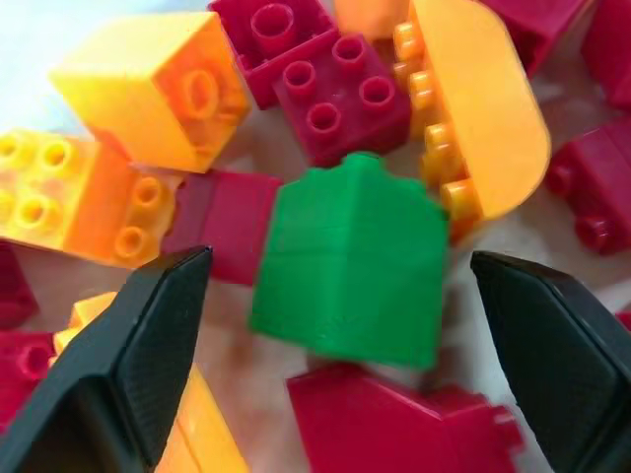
Query: Compute the depth of the spot at (424, 373) in camera coordinates. Use centimetres.
Result: 10.1 cm
Query: Estimate how far the spot at (186, 71) lies from the green block at (349, 266) in the physical scene. Use centimetres.
Result: 6.1 cm
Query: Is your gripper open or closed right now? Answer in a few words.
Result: It is open.
Query: Is the separation between the green block at (349, 266) and the camera under 3.3 cm?
Result: No
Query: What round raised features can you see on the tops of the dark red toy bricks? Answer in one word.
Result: Studs
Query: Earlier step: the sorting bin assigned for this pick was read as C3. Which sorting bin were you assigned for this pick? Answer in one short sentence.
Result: The assigned sorting bin is C3.
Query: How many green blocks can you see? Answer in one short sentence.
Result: I can see one green block.
